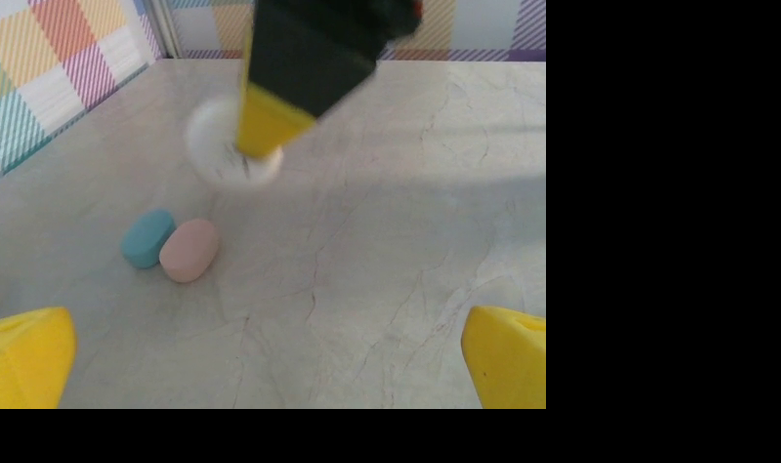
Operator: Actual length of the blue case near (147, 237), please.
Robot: 2.4 inches
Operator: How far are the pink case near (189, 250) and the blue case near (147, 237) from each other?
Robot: 1.9 inches
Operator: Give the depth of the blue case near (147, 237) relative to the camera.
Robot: 13.9 inches
